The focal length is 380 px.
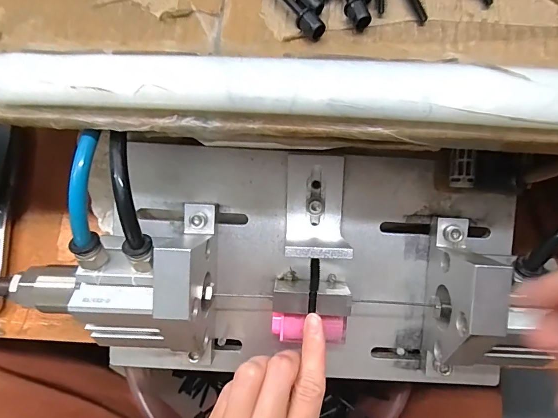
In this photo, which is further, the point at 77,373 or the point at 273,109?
the point at 77,373

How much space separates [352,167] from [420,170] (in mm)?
47

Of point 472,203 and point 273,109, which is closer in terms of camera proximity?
point 273,109

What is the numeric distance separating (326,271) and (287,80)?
141mm

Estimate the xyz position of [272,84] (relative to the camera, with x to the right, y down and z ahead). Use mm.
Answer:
(-3, -56, 171)

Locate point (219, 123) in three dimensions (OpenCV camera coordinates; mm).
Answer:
(-28, -41, 184)

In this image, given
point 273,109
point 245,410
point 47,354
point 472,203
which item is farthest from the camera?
point 47,354

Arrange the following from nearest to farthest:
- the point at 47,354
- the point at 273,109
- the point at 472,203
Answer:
the point at 273,109
the point at 472,203
the point at 47,354

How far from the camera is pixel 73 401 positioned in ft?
1.312

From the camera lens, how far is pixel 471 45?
0.182 meters

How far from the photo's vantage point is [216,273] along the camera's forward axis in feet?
0.874

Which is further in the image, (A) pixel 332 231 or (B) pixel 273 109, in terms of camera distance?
(A) pixel 332 231

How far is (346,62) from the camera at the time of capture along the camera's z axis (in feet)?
0.563

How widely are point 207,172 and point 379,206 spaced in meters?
0.121

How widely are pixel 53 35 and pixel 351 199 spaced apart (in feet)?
0.637

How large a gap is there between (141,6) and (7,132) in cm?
22.3

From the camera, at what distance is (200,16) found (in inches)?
7.81

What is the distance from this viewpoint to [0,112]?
0.622 feet

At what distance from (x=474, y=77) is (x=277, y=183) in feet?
0.443

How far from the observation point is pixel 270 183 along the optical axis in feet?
0.854

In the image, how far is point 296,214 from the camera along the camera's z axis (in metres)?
0.257

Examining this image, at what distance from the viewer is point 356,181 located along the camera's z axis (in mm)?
258

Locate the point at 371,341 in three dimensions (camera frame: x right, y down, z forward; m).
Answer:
(0.066, 0.094, 0.266)
